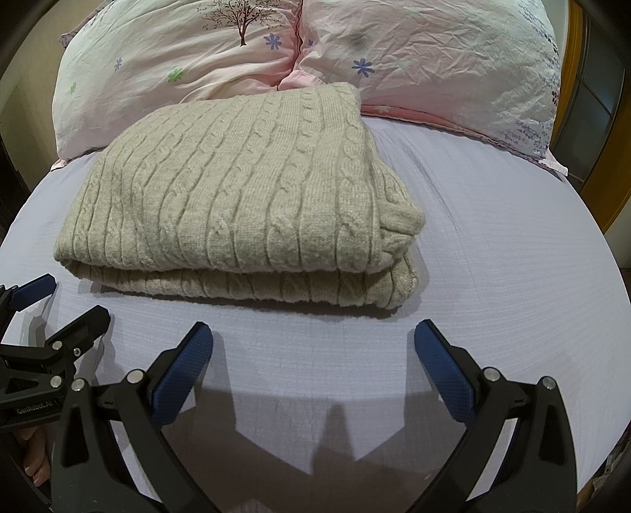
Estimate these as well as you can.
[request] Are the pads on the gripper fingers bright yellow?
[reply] No, they're dark blue.
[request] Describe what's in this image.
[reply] A folded cable-knit textile lies on a pale bedsheet in front of two patterned pillows, with dark gripper fingers with blue pads in the foreground.
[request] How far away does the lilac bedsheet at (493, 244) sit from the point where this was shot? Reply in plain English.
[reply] Depth: 13.4 cm.
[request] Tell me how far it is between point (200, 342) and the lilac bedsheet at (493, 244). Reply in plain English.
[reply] About 18.1 cm, straight-line.
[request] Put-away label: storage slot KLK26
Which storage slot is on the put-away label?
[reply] The label says storage slot KLK26.
